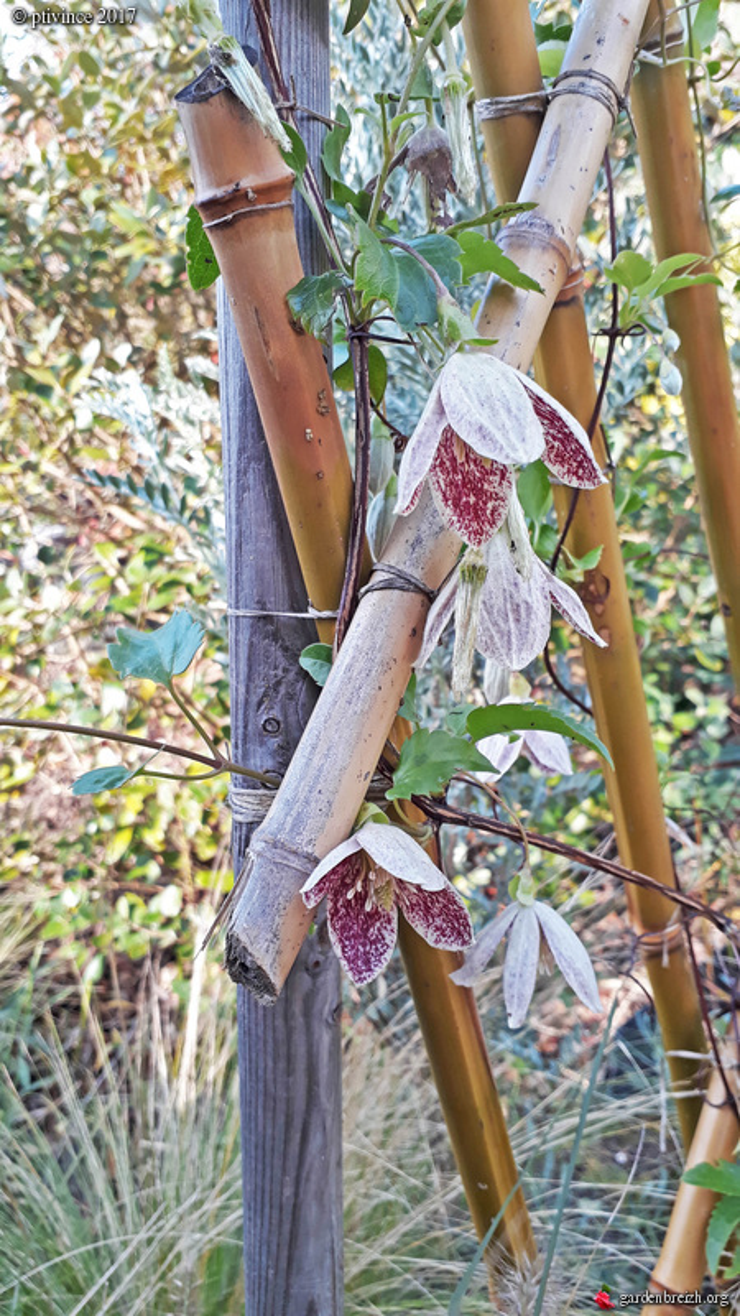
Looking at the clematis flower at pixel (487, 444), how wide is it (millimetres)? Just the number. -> 50
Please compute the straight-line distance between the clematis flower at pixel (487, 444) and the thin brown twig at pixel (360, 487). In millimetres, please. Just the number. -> 82
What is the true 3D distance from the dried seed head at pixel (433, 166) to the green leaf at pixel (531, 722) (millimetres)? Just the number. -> 196
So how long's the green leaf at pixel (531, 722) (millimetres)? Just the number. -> 44
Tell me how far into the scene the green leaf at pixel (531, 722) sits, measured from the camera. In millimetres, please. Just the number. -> 349
